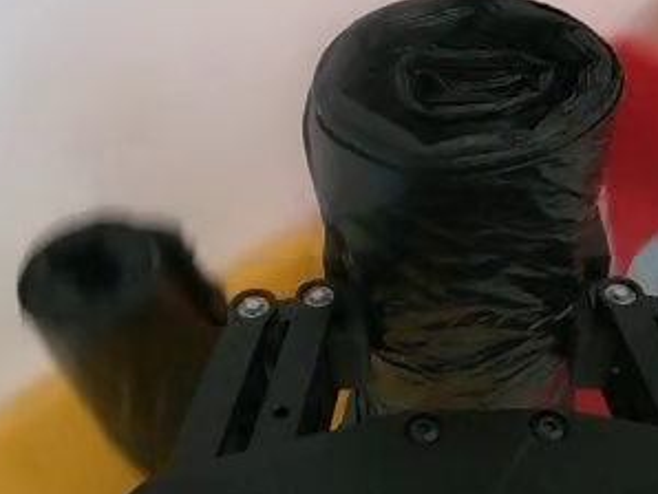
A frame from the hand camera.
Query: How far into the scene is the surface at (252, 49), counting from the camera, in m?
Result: 0.360
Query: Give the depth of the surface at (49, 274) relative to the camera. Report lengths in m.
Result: 0.255
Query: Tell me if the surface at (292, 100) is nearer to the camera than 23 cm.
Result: No
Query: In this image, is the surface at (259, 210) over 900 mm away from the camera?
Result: No
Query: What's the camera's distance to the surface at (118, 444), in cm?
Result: 28.6
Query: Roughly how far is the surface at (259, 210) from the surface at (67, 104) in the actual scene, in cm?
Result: 9.7
